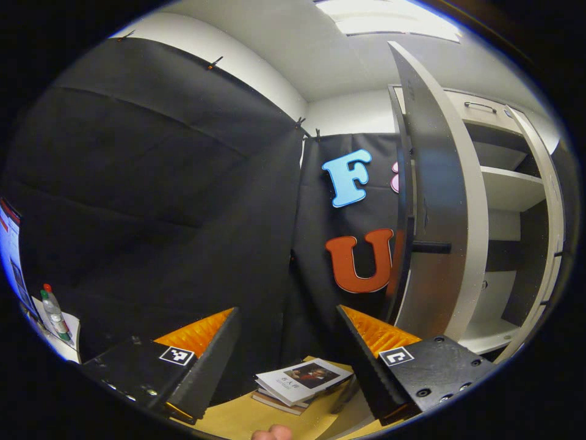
Say the depth of pixel <205, 260>. No need to be exact. Close to 607 millimetres.
Okay, pixel <224, 143> versus pixel <277, 77>: which one's closer to the camera? Pretty sure it's pixel <224, 143>.
What distance separates pixel <326, 256> from the camera? No need to be exact. The camera is 925 millimetres from pixel <326, 256>.
